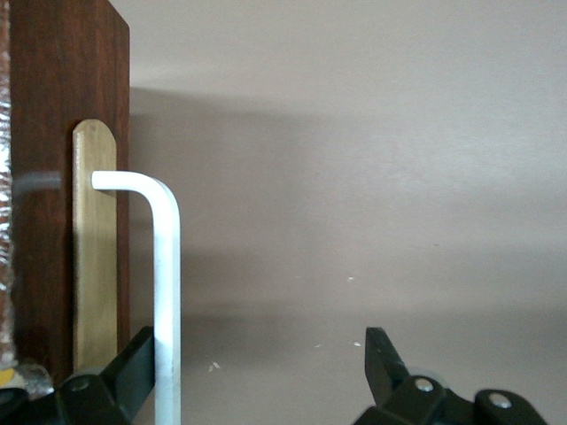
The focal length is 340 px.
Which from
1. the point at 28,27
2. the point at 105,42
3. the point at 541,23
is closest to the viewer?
the point at 28,27

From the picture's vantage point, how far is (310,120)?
0.29 m

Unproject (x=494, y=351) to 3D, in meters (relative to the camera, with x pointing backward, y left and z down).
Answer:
(-0.283, -0.173, 0.113)

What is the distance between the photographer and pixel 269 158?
0.941 ft

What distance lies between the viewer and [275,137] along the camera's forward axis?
0.29 meters

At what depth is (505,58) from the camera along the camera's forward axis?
281 mm

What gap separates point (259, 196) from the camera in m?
0.29

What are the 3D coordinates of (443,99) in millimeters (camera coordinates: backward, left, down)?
(-283, -130, -97)

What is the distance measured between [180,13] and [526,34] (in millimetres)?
287

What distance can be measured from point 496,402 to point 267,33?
289 mm

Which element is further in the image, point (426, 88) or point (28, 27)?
point (426, 88)

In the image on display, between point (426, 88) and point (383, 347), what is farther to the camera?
point (426, 88)

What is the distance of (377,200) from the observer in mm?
285

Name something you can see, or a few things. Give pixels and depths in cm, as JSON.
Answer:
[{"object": "white handle", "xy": [166, 283], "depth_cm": 13.5}]

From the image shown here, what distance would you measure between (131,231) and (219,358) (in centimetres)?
13.1

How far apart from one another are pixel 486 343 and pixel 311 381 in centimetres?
14.9

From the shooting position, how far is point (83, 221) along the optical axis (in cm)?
14.1

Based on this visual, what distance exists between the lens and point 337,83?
285 mm
